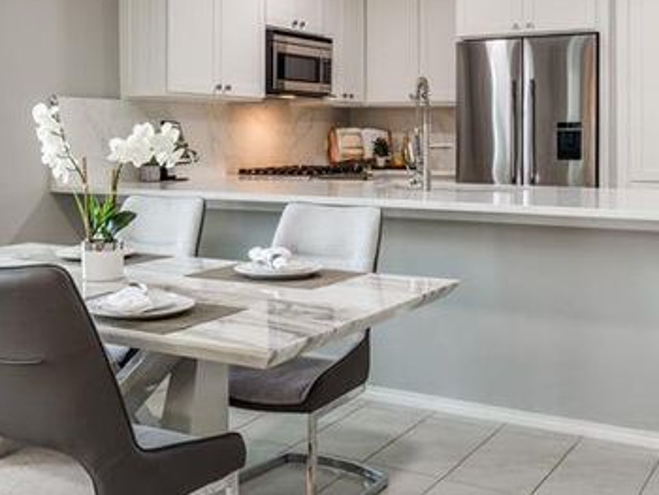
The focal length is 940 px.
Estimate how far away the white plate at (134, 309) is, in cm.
225.2
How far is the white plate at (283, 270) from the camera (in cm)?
274.0
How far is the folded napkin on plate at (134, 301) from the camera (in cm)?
225.2
